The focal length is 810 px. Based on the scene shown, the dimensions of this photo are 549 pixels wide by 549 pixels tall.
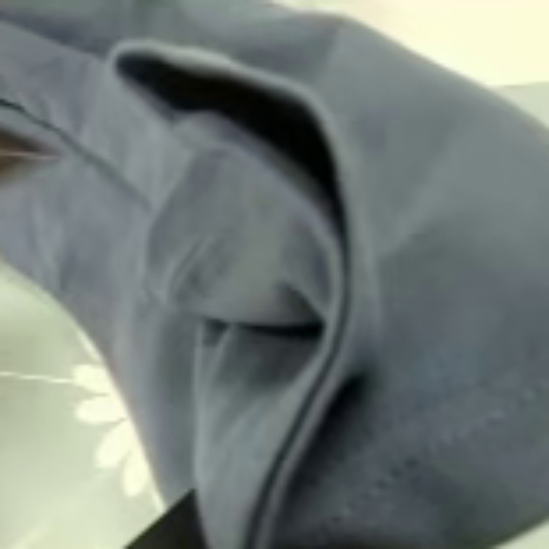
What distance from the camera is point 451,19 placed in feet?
1.079

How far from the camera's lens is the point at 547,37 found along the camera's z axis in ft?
1.029

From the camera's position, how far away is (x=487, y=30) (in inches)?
12.71

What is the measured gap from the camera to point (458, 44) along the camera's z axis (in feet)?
1.077
